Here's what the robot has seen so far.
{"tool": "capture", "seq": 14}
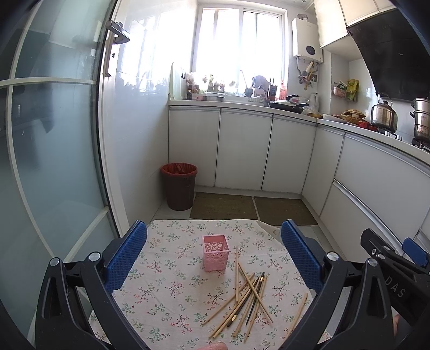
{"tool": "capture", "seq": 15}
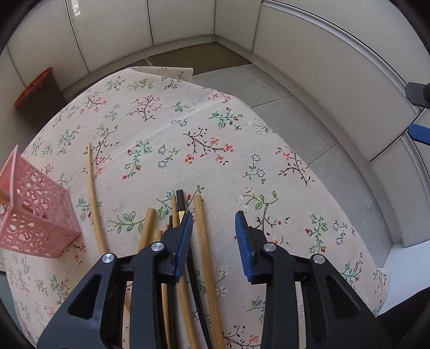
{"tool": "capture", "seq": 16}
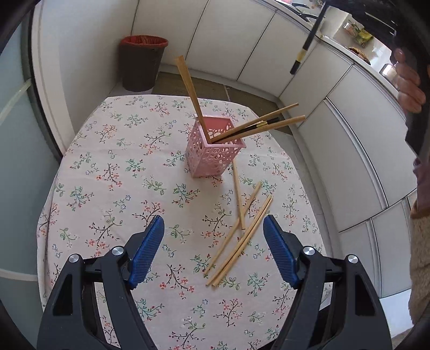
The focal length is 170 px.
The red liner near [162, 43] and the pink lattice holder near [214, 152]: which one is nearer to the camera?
the pink lattice holder
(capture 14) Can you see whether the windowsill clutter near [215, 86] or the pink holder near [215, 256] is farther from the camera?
the windowsill clutter
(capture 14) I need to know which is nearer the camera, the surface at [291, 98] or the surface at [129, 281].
the surface at [129, 281]
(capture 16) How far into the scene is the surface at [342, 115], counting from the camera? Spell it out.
sixty-seven centimetres
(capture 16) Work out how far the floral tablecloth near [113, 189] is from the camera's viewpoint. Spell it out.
twenty-five centimetres
